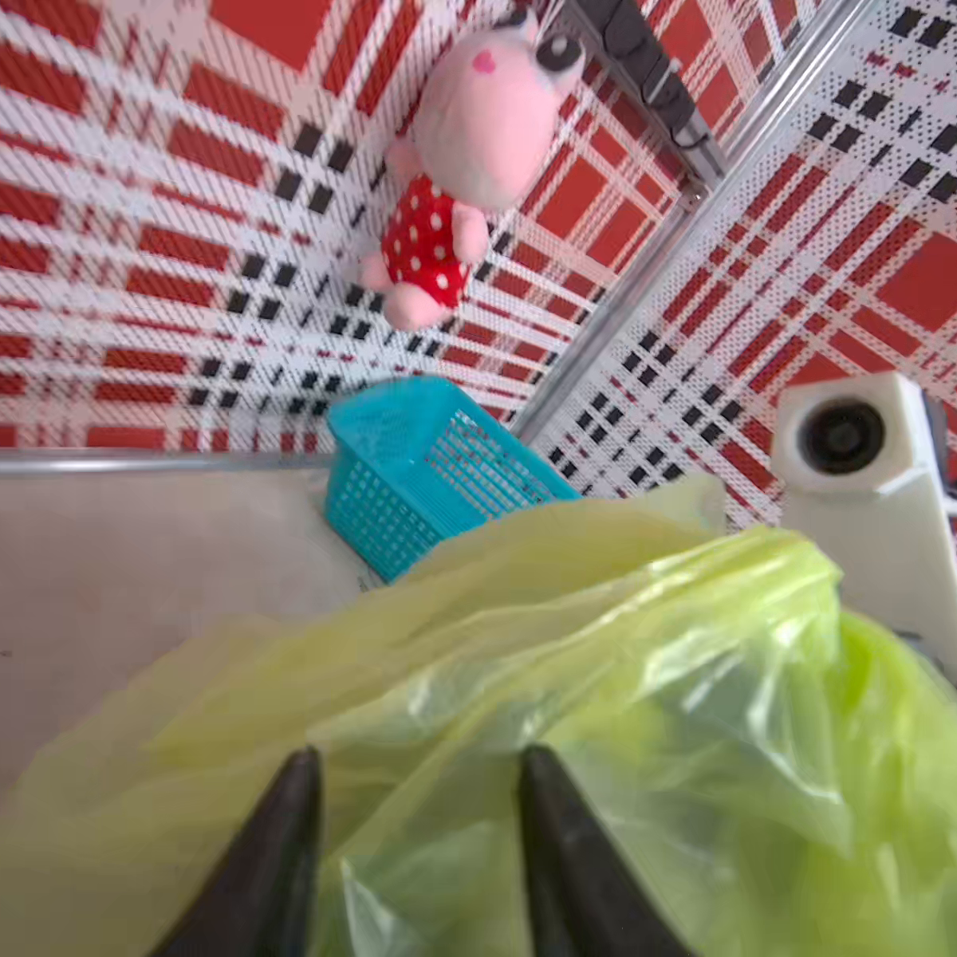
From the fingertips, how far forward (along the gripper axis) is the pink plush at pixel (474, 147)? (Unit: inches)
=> 13.2 inches
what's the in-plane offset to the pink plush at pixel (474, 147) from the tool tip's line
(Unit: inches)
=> right 1.5 inches, then up 4.2 inches
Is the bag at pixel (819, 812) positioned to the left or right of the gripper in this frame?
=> right
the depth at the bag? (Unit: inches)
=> 3.7 inches
